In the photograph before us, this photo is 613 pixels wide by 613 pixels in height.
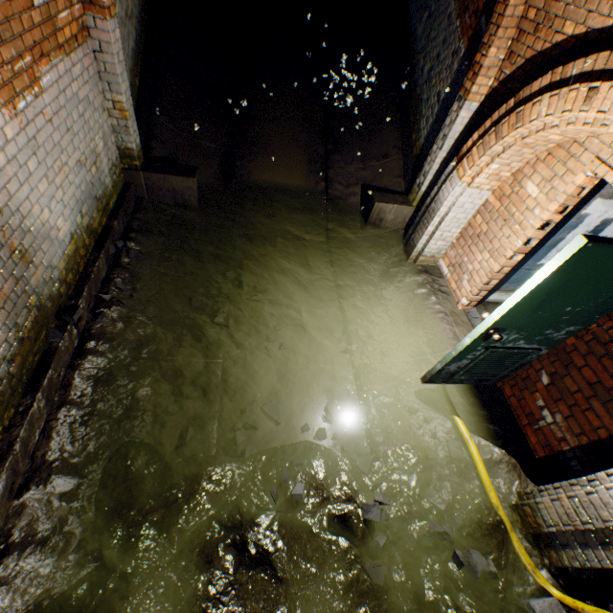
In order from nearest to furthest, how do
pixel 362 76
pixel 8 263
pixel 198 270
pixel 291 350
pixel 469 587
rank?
1. pixel 8 263
2. pixel 469 587
3. pixel 291 350
4. pixel 198 270
5. pixel 362 76

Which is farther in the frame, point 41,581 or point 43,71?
point 43,71

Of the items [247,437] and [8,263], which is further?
[247,437]

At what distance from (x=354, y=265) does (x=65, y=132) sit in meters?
3.85

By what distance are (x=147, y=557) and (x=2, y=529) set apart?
38.3 inches

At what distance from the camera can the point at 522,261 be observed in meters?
4.17

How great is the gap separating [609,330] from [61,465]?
4662 millimetres

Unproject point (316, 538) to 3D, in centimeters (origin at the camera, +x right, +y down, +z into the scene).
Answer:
(8, 185, 244)

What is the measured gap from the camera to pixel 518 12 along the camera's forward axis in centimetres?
329

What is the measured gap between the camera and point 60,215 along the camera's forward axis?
9.14ft

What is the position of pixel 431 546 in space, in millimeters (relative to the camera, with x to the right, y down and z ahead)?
(1112, 2134, 2727)

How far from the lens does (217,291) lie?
416 cm

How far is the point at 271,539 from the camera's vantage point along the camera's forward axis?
2.36 m

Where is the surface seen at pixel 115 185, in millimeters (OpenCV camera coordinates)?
(-2467, -1564, 3957)

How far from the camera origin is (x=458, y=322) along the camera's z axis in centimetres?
423

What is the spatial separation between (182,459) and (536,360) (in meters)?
3.69

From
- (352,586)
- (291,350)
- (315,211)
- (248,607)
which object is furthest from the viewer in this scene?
(315,211)

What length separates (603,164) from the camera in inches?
107

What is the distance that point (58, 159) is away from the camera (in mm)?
2711

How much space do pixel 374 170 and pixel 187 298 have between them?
4.17 metres

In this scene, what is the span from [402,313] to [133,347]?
346 cm

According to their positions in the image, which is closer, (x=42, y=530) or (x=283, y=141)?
(x=42, y=530)

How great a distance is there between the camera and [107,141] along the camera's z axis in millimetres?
3664
